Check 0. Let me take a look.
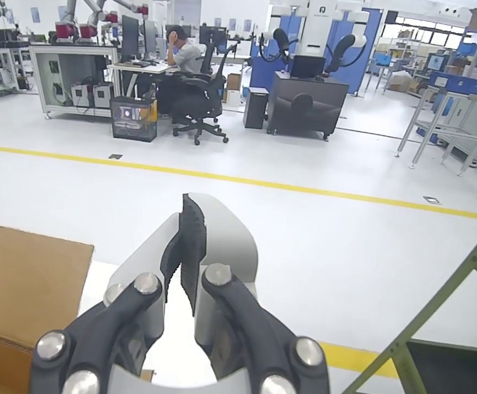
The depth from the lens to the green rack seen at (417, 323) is sixty-four centimetres.
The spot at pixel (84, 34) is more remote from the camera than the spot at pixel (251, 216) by one hundred thirty-three centimetres.
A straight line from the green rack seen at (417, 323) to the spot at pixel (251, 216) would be one hundred twenty-eight centimetres long.
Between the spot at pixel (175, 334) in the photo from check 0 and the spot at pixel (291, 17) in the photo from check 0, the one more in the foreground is the spot at pixel (175, 334) in the photo from check 0.
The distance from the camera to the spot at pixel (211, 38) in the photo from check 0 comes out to three hundred thirty-five centimetres.
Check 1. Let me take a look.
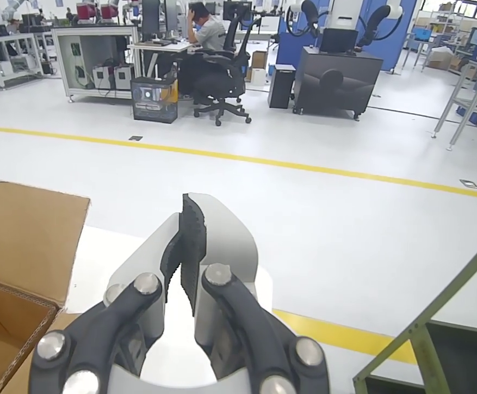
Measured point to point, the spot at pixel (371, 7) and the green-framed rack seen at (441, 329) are three hundred ninety-seven centimetres apart.
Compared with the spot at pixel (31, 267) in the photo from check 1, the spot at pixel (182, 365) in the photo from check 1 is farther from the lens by eleven centimetres.
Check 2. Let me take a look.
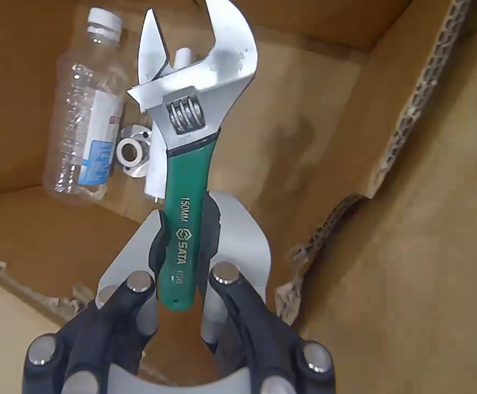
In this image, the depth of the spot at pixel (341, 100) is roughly twenty-three centimetres.
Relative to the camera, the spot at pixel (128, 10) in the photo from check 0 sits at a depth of three hundred forty-nine centimetres.
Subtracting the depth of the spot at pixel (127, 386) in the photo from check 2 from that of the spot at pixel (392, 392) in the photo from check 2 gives four centimetres.
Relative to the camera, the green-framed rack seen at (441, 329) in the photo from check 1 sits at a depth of sixty-four centimetres.
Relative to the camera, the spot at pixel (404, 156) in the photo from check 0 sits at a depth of three hundred forty-seven centimetres.
